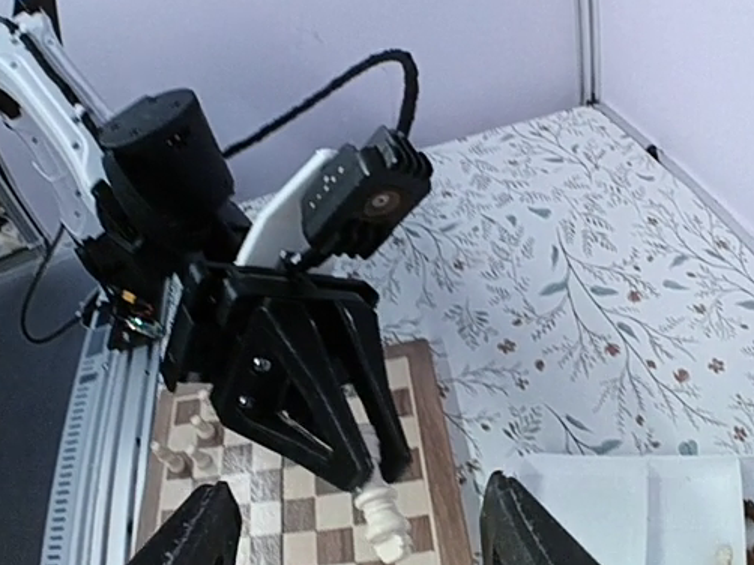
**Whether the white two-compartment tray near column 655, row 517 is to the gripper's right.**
Yes

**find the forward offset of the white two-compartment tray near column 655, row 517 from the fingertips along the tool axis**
0.127 m

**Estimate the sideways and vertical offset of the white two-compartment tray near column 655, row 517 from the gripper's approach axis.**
Right by 0.237 m / down by 0.237 m

